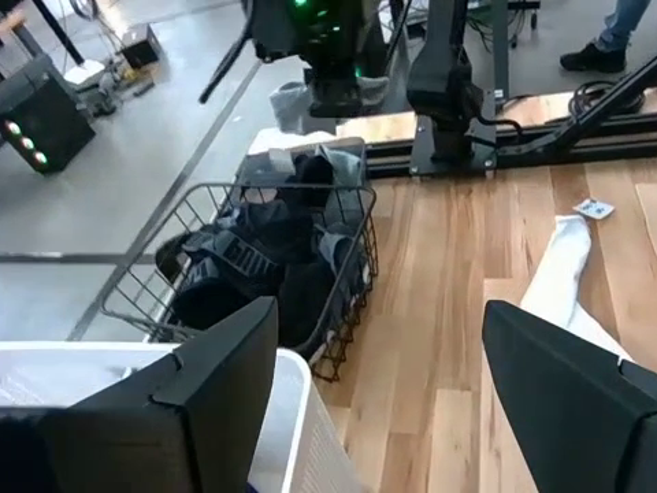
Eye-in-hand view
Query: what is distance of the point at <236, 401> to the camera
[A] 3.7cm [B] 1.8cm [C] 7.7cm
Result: [C] 7.7cm
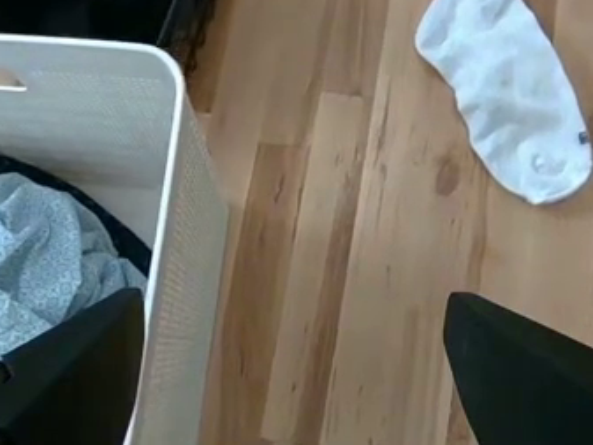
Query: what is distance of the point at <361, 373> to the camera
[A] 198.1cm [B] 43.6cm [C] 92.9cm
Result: [B] 43.6cm
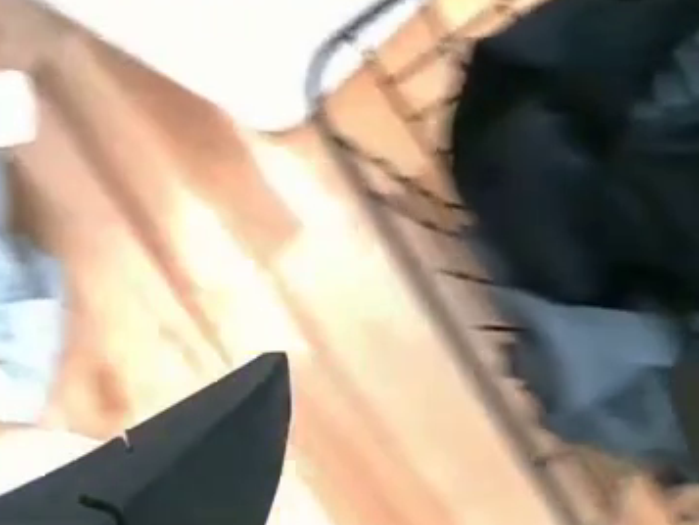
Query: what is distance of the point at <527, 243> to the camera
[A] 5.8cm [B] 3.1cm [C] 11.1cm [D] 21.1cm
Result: [D] 21.1cm
